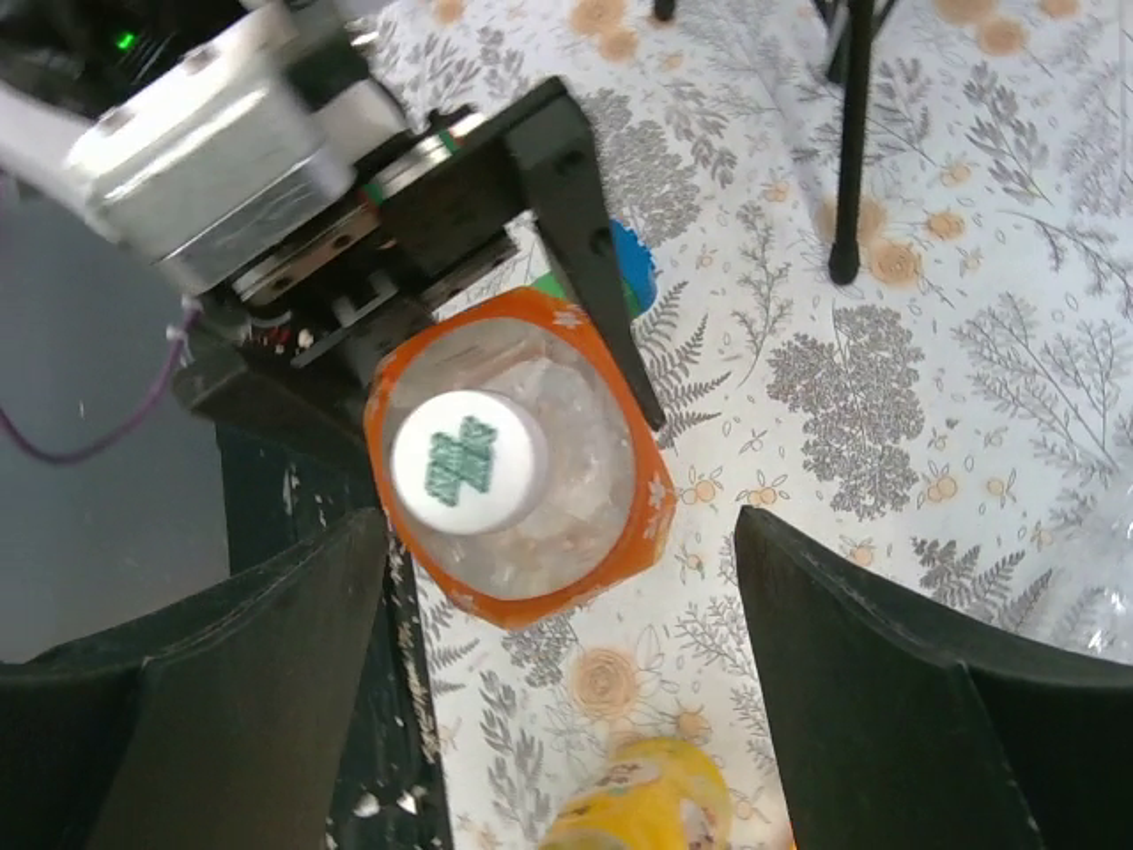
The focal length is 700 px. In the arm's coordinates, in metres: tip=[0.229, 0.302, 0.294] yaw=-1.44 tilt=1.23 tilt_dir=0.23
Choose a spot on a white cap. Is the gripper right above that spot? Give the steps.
White cap: at (470, 450)
Spot straight below the gripper: (560, 522)
Offset right in the image ≈ -0.013 m
Offset up in the image ≈ 0.011 m
Image right, in the arm's axes = (cos(yaw), sin(yaw)) = (cos(-1.44), sin(-1.44)) = (0.130, -0.991)
Image up, in the arm's axes = (-sin(yaw), cos(yaw)) = (0.991, 0.130)
Move = offset right × image right + offset up × image up = -0.013 × (0.130, -0.991) + 0.011 × (0.991, 0.130) = (0.009, 0.014) m
New position = tip + move = (0.229, 0.302) + (0.009, 0.014) = (0.238, 0.316) m
Distance to move = √(0.009² + 0.014²) = 0.017 m
Lined up (within 0.02 m)? 0.017 < 0.02, so yes
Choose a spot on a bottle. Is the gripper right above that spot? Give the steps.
Bottle: at (524, 487)
Spot straight below the gripper: (560, 522)
Offset right in the image ≈ -0.002 m
Offset up in the image ≈ 0.004 m
Image right, in the arm's axes = (cos(yaw), sin(yaw)) = (cos(-1.44), sin(-1.44)) = (0.130, -0.991)
Image up, in the arm's axes = (-sin(yaw), cos(yaw)) = (0.991, 0.130)
Move = offset right × image right + offset up × image up = -0.002 × (0.130, -0.991) + 0.004 × (0.991, 0.130) = (0.004, 0.003) m
New position = tip + move = (0.229, 0.302) + (0.004, 0.003) = (0.233, 0.305) m
Distance to move = √(0.004² + 0.003²) = 0.005 m
Lined up (within 0.02 m)? 0.005 < 0.02, so yes
